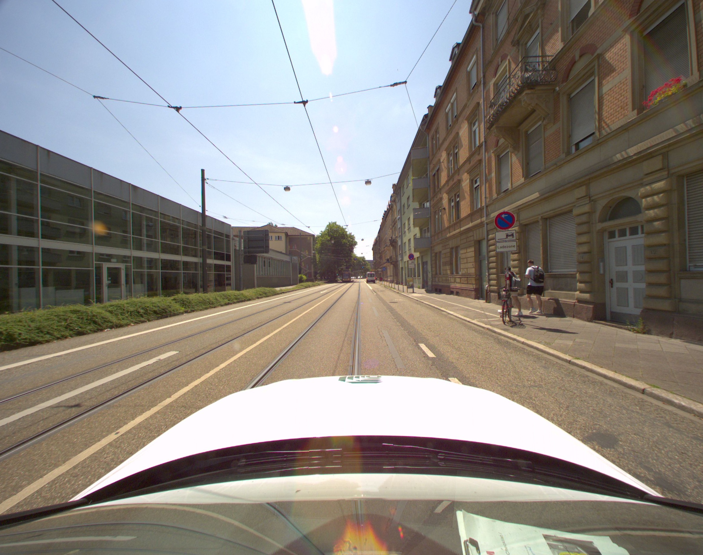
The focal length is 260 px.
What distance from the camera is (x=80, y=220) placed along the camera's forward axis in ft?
64.7

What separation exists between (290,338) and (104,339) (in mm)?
5075

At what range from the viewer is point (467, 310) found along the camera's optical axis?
36.3 feet

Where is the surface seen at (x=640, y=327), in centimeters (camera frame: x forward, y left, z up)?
(611, -659, -118)

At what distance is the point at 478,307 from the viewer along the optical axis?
11708 millimetres

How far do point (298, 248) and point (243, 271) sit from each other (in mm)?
48085

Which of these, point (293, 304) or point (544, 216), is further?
point (293, 304)

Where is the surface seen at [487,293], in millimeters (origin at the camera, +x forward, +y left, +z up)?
(13344, -6666, -880)

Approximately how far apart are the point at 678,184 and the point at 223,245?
2873cm

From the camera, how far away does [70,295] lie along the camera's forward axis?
12936 millimetres

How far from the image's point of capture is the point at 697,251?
5.36 m

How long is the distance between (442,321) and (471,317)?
1.24m

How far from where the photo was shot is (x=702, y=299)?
16.9 ft

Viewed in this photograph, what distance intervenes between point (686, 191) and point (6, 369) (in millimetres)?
13439

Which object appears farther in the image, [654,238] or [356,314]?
[356,314]

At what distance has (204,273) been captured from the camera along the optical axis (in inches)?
865

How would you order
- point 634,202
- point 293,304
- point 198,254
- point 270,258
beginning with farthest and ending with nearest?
point 270,258
point 198,254
point 293,304
point 634,202

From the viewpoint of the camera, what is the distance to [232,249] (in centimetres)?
2765

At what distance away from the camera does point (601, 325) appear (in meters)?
6.98

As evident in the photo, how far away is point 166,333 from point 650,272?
1238 cm

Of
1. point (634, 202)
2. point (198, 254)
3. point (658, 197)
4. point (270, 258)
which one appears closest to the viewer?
point (658, 197)

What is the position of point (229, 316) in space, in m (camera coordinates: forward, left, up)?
(10.63, 5.11, -1.62)

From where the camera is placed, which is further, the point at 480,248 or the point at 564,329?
the point at 480,248
